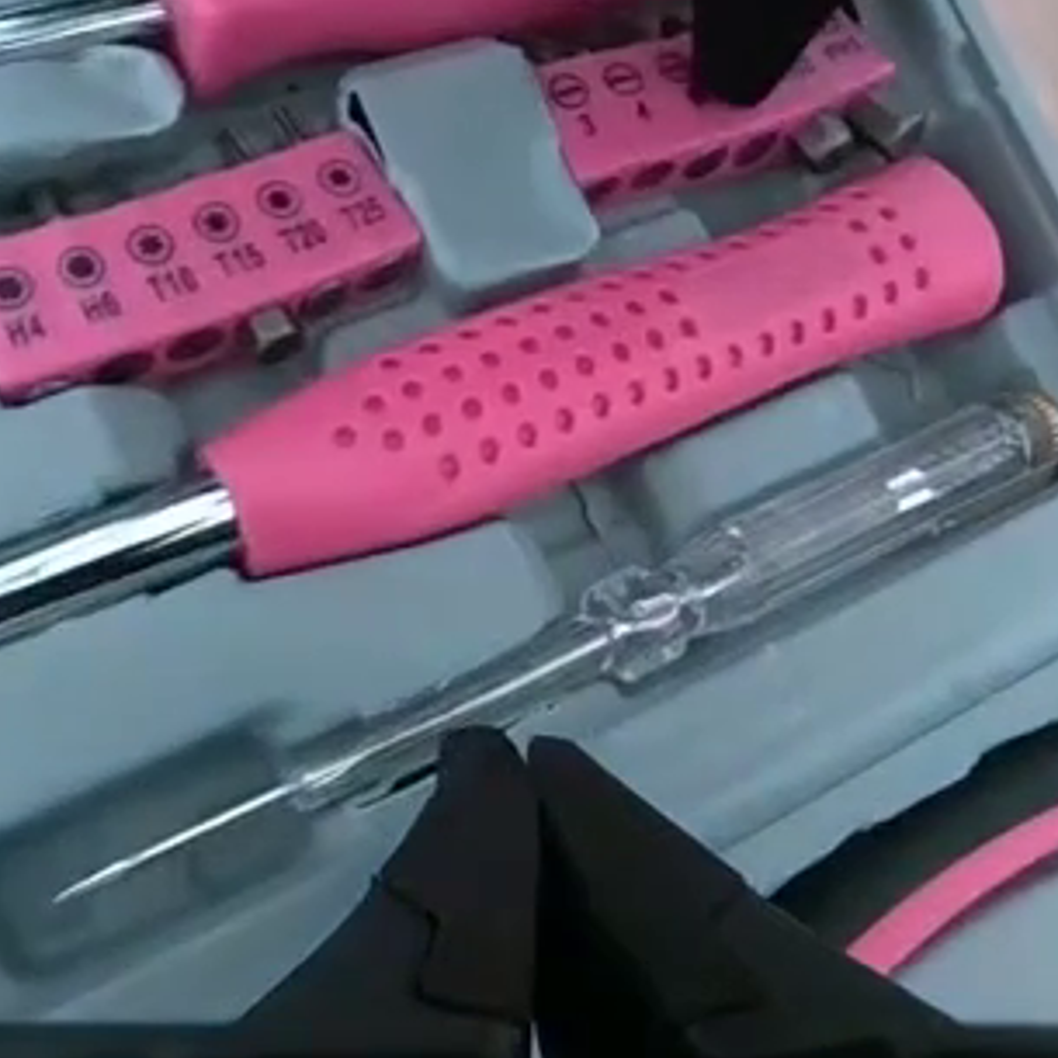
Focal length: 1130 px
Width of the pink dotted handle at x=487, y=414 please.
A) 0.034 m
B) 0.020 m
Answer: B) 0.020 m
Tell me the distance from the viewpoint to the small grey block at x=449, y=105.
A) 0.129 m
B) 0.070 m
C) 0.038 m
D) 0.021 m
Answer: A) 0.129 m
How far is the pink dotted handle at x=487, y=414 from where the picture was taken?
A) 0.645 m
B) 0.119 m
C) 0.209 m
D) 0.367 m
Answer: B) 0.119 m
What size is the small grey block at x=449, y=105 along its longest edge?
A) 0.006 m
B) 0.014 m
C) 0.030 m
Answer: C) 0.030 m
